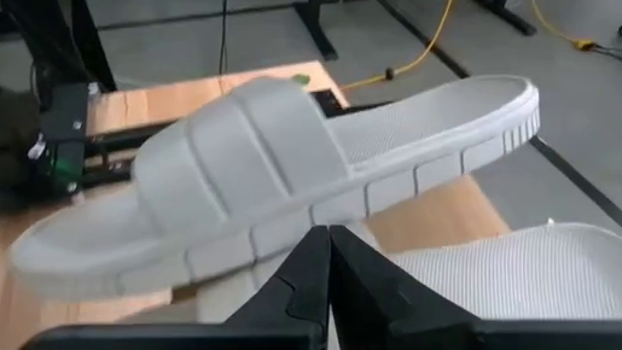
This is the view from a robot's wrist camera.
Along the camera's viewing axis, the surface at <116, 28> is 8 feet out.
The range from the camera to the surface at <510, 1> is 10 feet.
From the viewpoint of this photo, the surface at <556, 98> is 7 feet away.
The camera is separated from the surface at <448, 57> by 8 feet.
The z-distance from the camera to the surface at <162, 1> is 9 feet.
